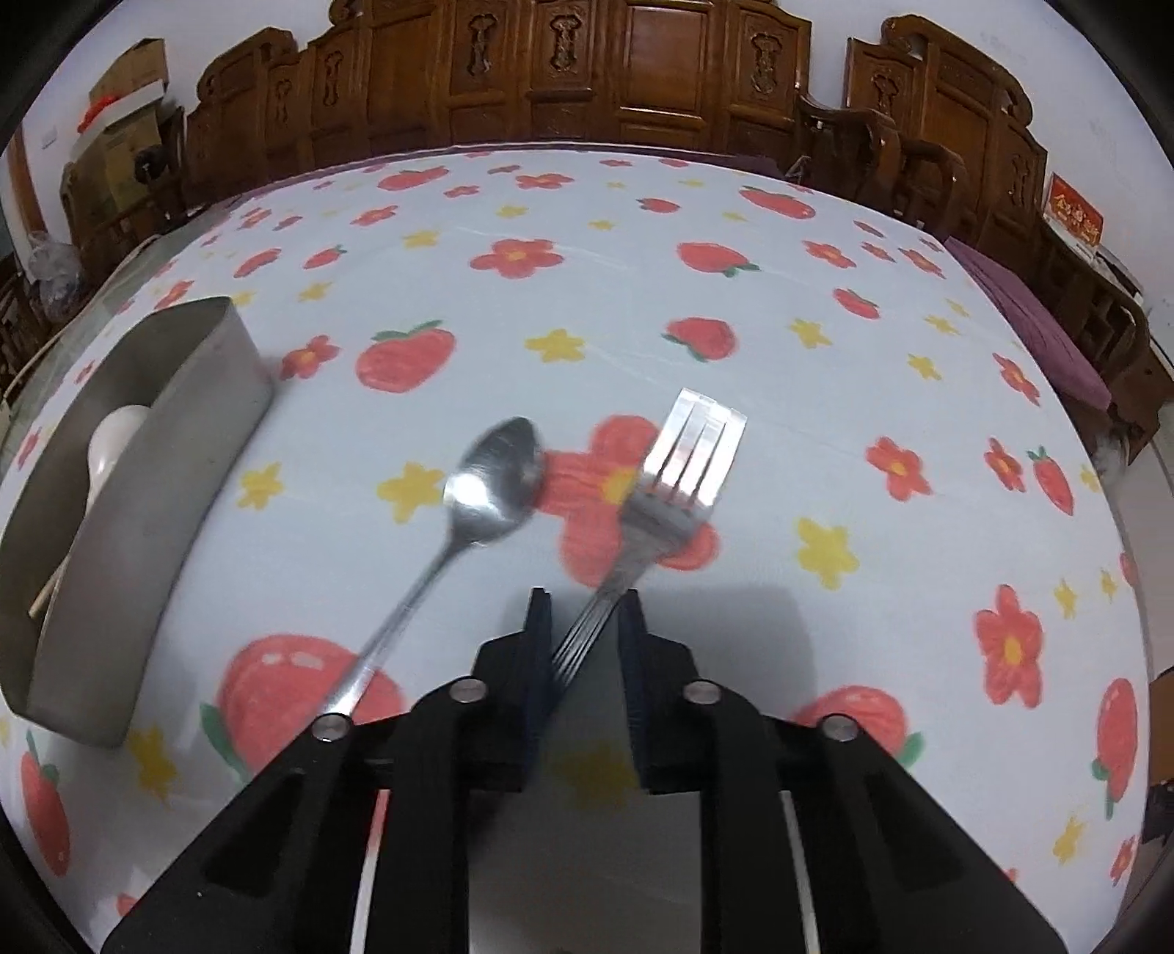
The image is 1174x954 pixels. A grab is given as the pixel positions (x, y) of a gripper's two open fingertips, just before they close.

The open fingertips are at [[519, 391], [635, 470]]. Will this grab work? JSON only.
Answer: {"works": false, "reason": "misses"}

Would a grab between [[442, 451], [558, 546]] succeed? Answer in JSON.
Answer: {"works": true}

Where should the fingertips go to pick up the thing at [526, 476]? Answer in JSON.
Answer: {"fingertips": [[455, 452], [556, 531]]}

